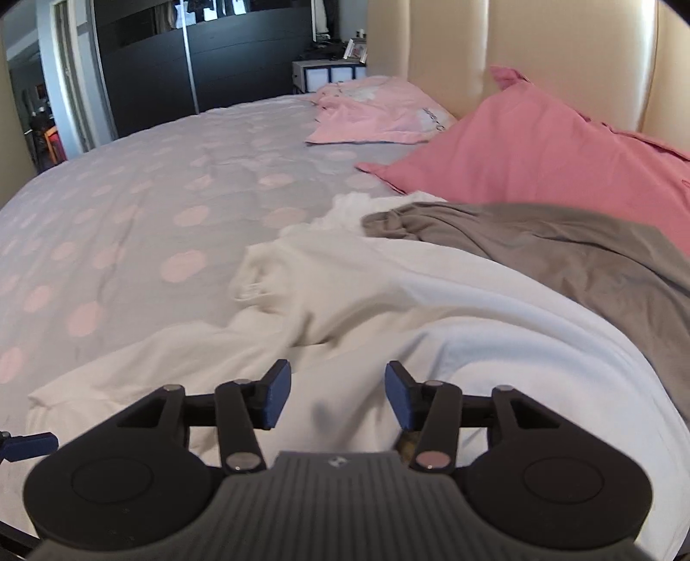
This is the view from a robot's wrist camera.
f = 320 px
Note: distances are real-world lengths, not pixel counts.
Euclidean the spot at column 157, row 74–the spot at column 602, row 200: 243.4 centimeters
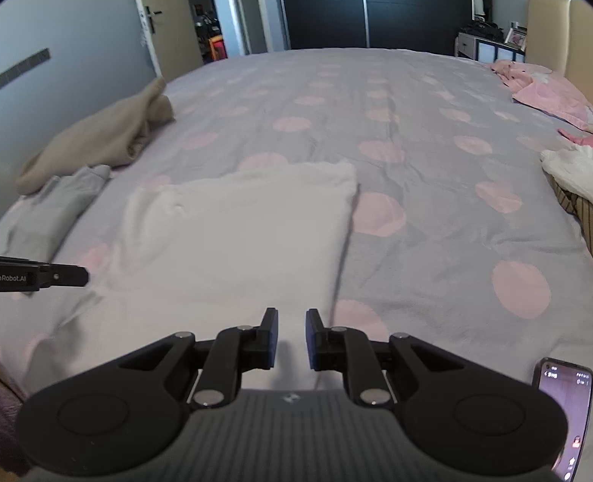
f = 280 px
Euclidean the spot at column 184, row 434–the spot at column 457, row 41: 235.3 centimeters
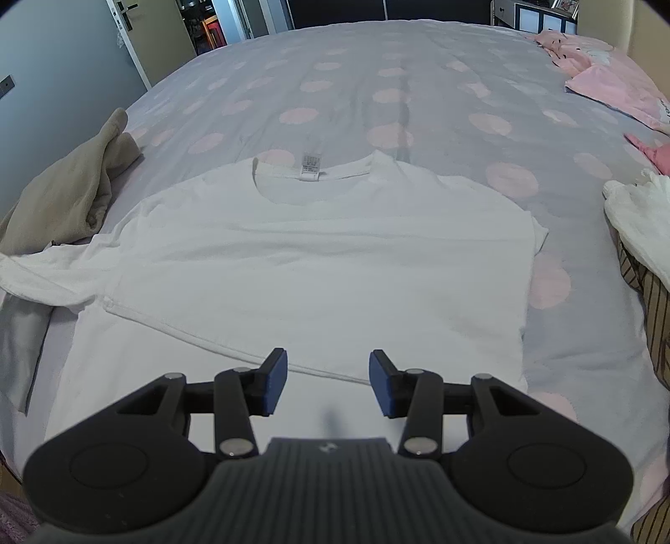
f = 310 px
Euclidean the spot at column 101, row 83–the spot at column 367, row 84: 173.6 centimeters
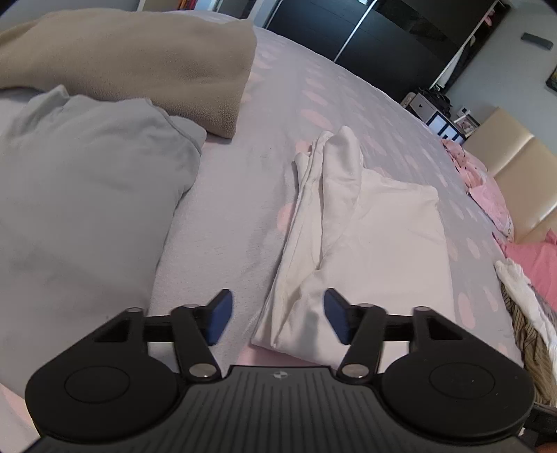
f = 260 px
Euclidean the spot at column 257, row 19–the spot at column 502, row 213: 222.2 centimeters
